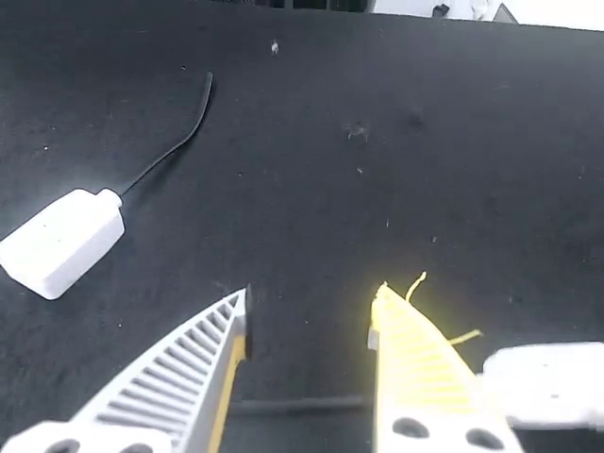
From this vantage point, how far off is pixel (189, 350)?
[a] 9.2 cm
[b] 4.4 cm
a

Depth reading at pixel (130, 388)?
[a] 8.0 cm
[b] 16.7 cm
a

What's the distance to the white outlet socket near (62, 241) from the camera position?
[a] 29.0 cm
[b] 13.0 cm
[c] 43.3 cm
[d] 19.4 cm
d

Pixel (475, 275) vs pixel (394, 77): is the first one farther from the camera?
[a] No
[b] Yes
a

